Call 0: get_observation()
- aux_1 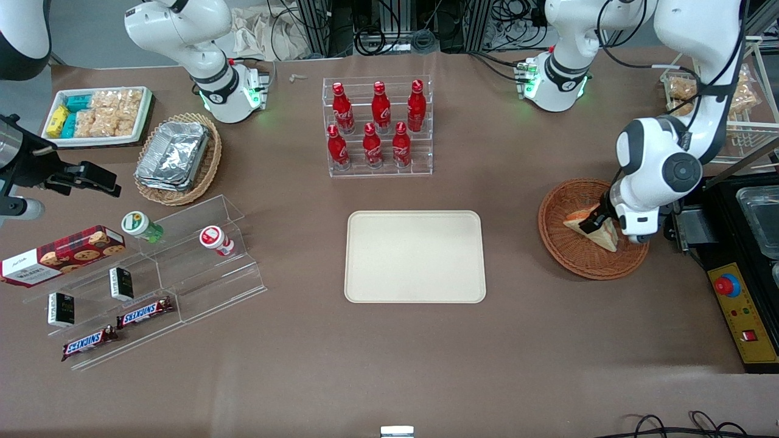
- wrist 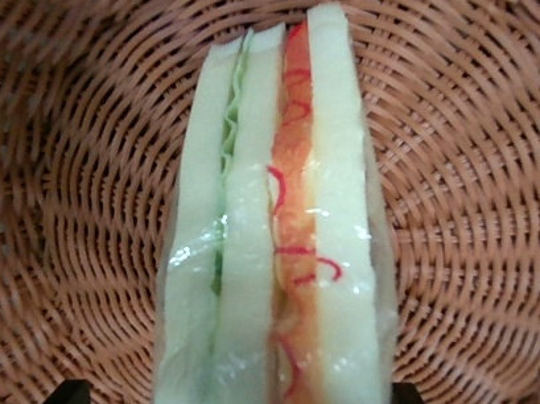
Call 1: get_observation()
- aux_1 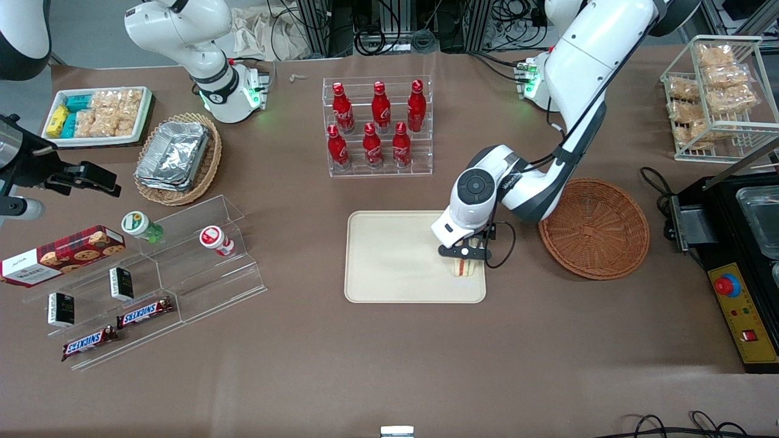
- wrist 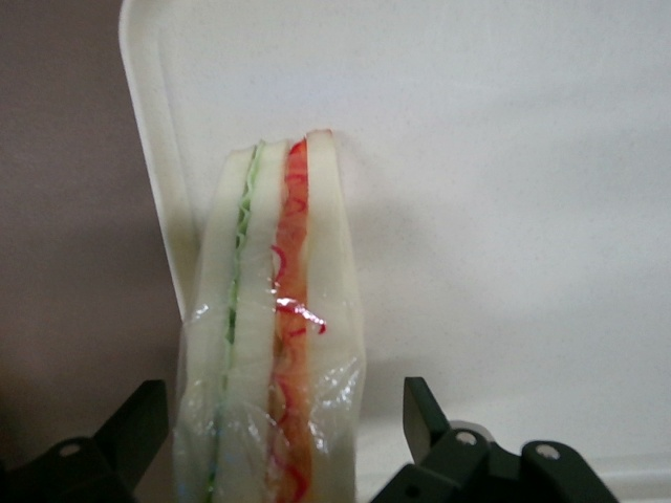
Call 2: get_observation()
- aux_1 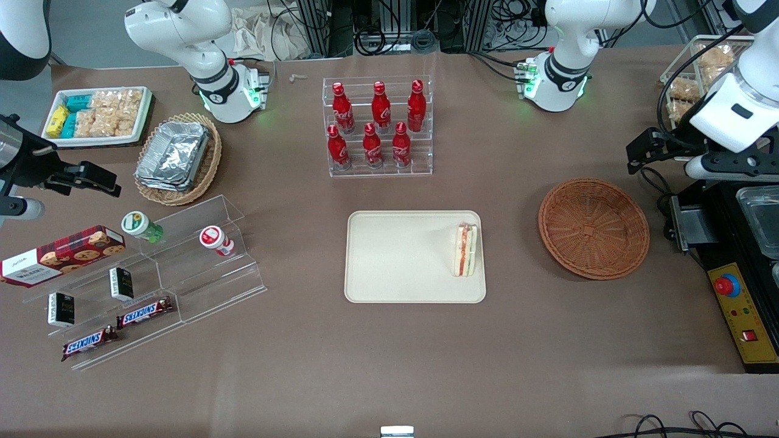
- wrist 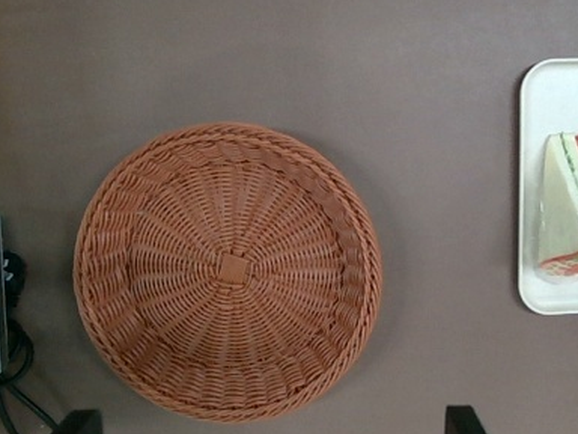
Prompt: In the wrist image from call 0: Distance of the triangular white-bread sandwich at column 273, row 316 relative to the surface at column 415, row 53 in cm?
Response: ~11.1cm.

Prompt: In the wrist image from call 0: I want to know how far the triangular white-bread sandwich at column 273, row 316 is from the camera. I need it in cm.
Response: ~10.6cm.

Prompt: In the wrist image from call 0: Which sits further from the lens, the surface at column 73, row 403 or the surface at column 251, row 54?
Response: The surface at column 251, row 54.

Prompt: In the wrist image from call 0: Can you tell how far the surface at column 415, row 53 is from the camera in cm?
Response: ~17.5cm.

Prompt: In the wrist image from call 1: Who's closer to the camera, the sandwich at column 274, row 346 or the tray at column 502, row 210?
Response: The sandwich.

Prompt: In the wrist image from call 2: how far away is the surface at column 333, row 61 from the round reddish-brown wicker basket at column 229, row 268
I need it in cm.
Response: ~23.6cm.

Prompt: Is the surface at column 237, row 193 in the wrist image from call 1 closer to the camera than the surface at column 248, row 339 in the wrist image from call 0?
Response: No.

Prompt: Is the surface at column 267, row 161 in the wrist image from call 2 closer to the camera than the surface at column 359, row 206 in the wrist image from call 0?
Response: No.

